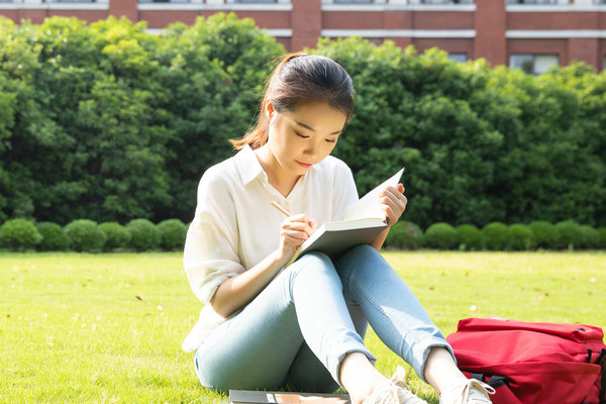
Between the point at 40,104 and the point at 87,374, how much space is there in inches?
497

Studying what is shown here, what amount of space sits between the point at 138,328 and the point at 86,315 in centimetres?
80

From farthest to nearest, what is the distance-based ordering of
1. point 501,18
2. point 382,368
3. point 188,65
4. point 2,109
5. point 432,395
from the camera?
1. point 501,18
2. point 188,65
3. point 2,109
4. point 382,368
5. point 432,395

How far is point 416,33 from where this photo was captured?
22984 mm

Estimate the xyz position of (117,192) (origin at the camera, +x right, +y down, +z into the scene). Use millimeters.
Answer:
(-3945, -204, 15164)

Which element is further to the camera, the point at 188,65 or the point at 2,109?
the point at 188,65

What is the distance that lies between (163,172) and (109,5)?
9.58 metres

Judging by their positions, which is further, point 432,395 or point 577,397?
point 432,395

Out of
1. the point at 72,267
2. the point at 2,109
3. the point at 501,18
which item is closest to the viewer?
the point at 72,267

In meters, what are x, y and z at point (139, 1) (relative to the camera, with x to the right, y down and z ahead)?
(-5.29, -6.50, 23.09)

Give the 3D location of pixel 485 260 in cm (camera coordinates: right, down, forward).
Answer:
(319, 102, 1245)

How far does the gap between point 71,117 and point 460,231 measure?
8.72 m

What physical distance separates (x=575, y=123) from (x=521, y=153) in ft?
5.78

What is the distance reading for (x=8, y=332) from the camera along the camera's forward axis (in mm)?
4523

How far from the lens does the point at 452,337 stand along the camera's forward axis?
9.95 feet

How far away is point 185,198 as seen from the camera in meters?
16.0

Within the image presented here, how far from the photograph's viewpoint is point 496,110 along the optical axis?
1691cm

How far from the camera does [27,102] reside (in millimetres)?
14367

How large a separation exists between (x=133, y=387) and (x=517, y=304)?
179 inches

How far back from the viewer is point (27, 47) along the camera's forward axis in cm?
1495

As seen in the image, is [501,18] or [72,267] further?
[501,18]

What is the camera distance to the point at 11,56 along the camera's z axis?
47.8 feet

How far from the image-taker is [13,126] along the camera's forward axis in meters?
14.6
